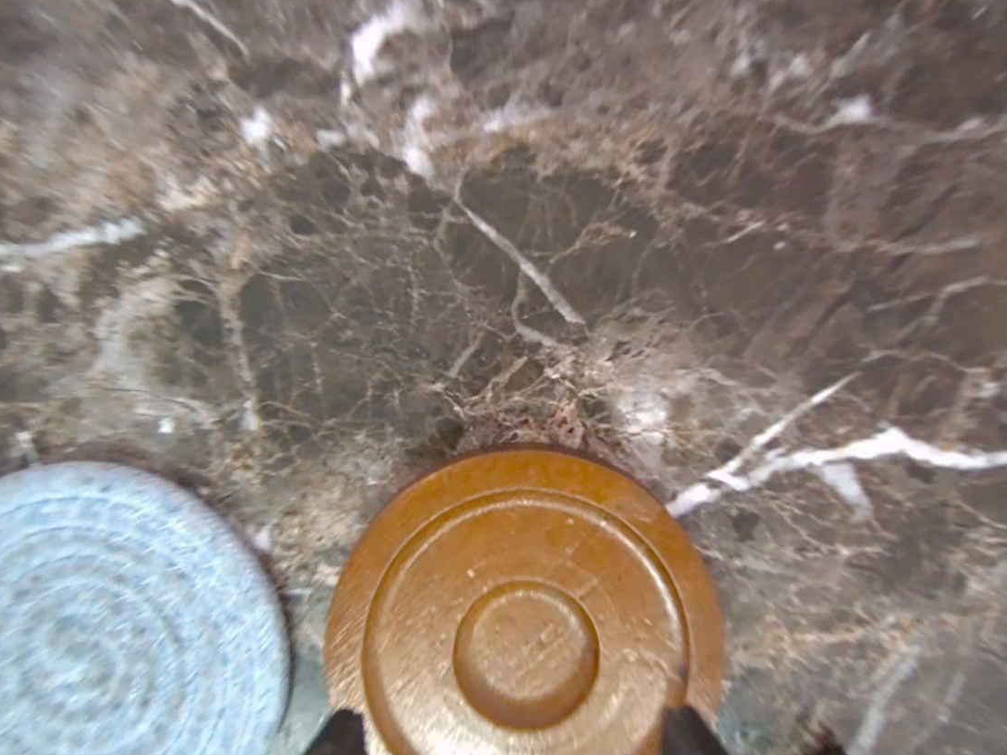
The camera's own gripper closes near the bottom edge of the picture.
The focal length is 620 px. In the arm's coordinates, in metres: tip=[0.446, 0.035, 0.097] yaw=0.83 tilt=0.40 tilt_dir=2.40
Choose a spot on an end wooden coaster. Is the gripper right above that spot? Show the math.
End wooden coaster: at (522, 632)
Spot straight below the gripper: (511, 574)
Error right in the image ~ 0.003 m
Error up in the image ~ -0.016 m
Image right, in the arm's axes = (cos(yaw), sin(yaw)) = (cos(0.83), sin(0.83)) = (0.675, 0.738)
Image up, in the arm's axes = (-sin(yaw), cos(yaw)) = (-0.738, 0.675)
Move = error right * image right + error up * image up = 0.003 * (0.675, 0.738) + (-0.016) * (-0.738, 0.675) = (0.014, -0.009) m
New position = tip + move = (0.446, 0.035) + (0.014, -0.009) = (0.460, 0.026) m
Length of the move = sqrt(0.014**2 + (-0.009)**2) = 0.017 m
Lined up (within 0.02 m)? 0.017 < 0.02, so yes
